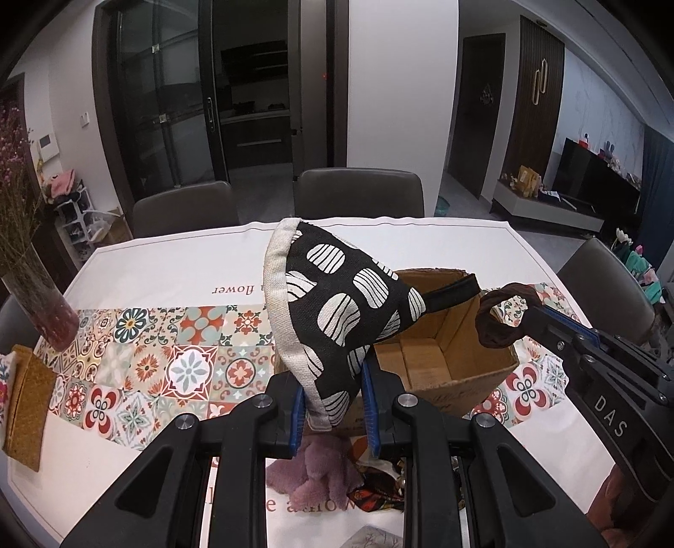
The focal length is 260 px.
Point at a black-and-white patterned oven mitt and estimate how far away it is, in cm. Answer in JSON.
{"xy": [333, 301], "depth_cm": 9.9}
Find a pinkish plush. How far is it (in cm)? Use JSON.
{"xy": [319, 474], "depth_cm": 22.2}
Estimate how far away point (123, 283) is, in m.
0.510
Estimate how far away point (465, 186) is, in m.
2.908
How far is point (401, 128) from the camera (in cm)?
121.0
